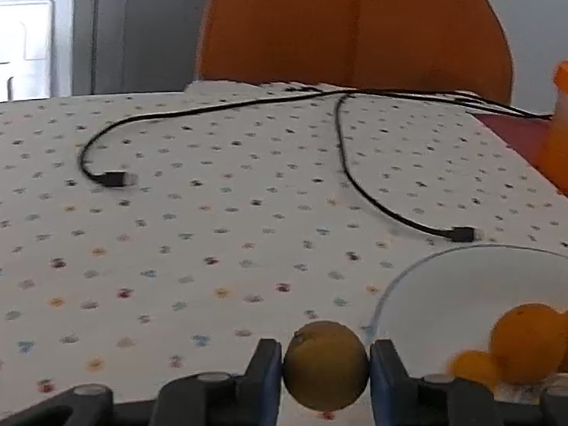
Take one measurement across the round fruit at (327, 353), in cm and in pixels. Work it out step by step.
True span: about 2.3 cm
Opposite edges: (321, 411), (331, 322)
Span in the image = sqrt((331 - 321)^2 + (411 - 322)^2) = 90 px
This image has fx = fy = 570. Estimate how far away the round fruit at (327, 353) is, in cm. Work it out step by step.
Distance from the camera = focal length * true span / span in the image = 570 * 2.3 / 90 = 14.6 cm
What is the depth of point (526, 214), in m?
0.44
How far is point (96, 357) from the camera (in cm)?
24.5
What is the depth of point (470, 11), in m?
0.79
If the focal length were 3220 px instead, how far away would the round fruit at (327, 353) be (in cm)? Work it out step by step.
Distance from the camera = focal length * true span / span in the image = 3220 * 2.3 / 90 = 82.3 cm
